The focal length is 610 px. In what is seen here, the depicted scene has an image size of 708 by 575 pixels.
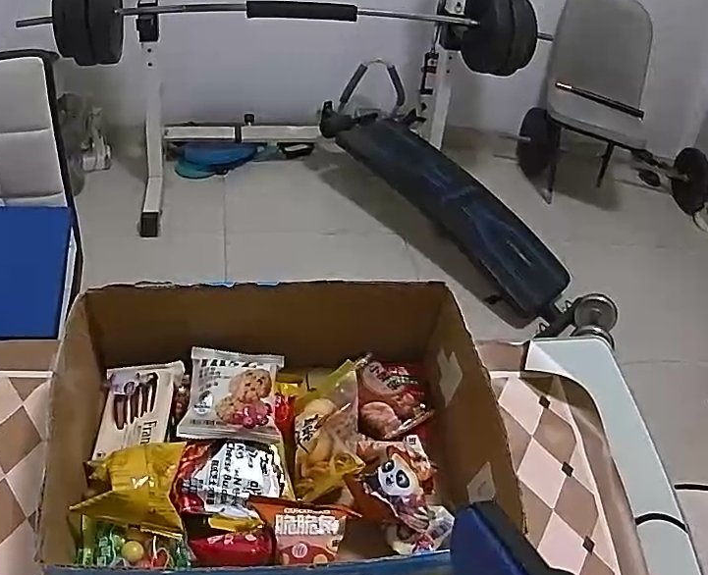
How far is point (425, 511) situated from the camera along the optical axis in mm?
444

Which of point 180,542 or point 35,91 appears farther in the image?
point 35,91

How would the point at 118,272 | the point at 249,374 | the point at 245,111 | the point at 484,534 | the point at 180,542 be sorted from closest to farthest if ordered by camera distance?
the point at 484,534
the point at 180,542
the point at 249,374
the point at 118,272
the point at 245,111

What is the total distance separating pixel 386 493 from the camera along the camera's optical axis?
0.445 metres

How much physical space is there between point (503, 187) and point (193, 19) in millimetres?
1316

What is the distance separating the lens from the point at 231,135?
2.121 m

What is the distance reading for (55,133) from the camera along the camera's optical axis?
1.004 m

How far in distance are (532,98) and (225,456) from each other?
233.8 cm

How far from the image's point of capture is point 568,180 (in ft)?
8.122

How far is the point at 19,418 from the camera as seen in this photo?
0.490 m

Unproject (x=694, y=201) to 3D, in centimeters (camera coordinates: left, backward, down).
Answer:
(-158.8, -242.8, -40.2)

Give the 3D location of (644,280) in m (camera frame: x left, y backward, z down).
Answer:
(-1.091, -2.054, -0.043)

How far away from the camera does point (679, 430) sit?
1.563 metres

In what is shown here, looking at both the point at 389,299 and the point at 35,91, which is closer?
the point at 389,299

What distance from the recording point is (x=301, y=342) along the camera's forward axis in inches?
21.71

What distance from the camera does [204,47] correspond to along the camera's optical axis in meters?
1.984

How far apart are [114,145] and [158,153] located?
0.343 meters

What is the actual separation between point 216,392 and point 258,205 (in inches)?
63.69

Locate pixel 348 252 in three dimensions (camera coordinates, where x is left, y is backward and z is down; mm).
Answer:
(17, -1907, -109)

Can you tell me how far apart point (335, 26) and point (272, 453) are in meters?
1.867

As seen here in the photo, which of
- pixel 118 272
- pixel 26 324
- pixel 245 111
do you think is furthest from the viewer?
pixel 245 111

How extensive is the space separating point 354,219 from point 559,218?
32.69 inches
